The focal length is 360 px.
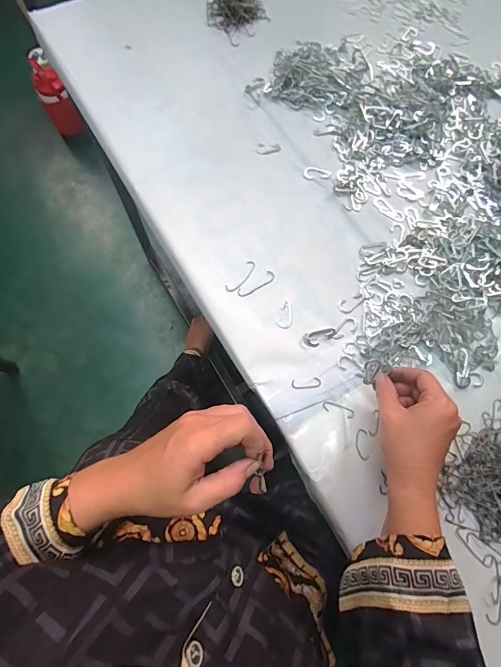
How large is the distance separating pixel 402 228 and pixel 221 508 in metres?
0.443

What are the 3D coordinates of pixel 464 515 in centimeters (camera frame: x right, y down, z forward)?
(23.0, 19.6, 38.4)

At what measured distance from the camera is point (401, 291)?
45.9cm

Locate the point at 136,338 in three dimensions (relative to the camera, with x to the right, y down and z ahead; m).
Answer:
(-0.403, 0.018, 1.263)

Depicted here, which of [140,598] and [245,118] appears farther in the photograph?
[245,118]

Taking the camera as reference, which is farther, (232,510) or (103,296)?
(103,296)

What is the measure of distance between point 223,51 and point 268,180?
0.266 metres

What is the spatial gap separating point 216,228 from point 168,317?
82.8 centimetres

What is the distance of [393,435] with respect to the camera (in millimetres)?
324

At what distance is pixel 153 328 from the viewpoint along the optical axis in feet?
4.147

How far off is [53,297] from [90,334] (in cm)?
20.5

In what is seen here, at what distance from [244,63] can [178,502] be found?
2.135ft

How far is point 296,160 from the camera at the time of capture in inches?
20.54

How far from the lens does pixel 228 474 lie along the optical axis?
267 mm

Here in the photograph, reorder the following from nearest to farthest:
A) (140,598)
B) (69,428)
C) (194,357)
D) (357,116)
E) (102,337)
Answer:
1. (140,598)
2. (357,116)
3. (194,357)
4. (69,428)
5. (102,337)

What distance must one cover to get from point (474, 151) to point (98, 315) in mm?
1184

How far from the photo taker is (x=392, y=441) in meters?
0.323

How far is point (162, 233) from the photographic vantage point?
0.475m

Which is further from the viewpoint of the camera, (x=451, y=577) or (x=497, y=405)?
(x=497, y=405)

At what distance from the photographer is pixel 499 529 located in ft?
1.245

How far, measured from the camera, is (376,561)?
0.308 m

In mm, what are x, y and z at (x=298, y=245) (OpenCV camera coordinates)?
(64, -117, 479)

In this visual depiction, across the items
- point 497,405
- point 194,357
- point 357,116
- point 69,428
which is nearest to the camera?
point 497,405
